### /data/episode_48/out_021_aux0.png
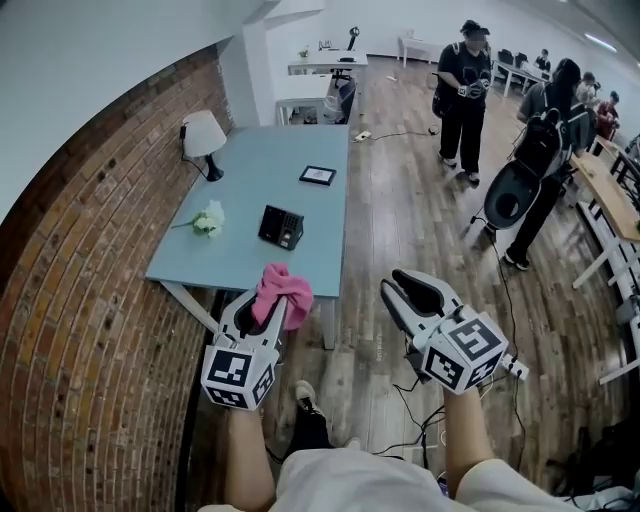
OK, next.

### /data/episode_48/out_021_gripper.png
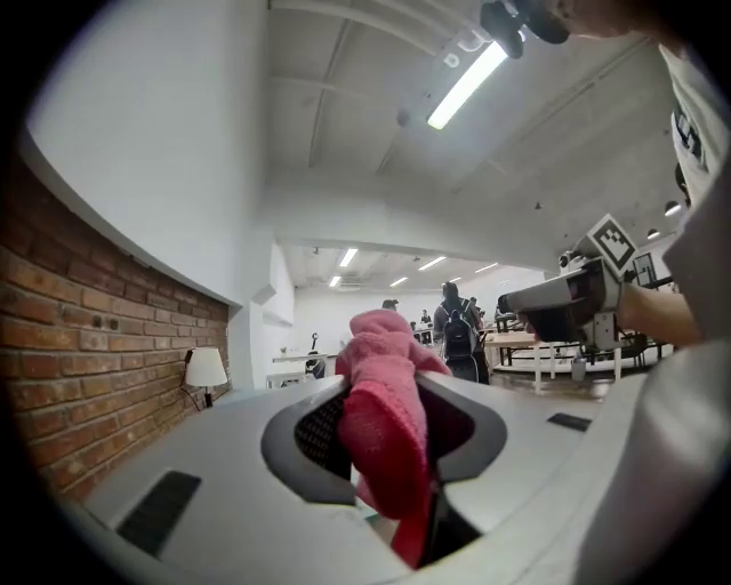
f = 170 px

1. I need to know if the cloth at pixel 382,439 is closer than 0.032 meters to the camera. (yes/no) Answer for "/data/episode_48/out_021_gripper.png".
No.
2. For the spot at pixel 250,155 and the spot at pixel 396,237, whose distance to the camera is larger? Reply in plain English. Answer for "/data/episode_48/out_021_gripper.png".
The spot at pixel 396,237 is the more distant one.
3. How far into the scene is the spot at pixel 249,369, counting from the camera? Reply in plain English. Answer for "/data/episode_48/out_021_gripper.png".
Close to 1.11 meters.
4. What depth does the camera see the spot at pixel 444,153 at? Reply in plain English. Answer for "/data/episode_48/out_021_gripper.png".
The depth is 1.84 meters.
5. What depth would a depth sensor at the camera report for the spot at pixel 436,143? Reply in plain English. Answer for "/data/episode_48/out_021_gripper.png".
The spot at pixel 436,143 sits about 1.69 meters away.
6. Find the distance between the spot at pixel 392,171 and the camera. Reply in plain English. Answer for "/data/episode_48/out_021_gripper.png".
Around 2.18 meters.
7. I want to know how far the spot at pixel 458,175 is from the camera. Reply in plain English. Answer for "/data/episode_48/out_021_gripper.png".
Roughly 2.24 meters from the viewpoint.
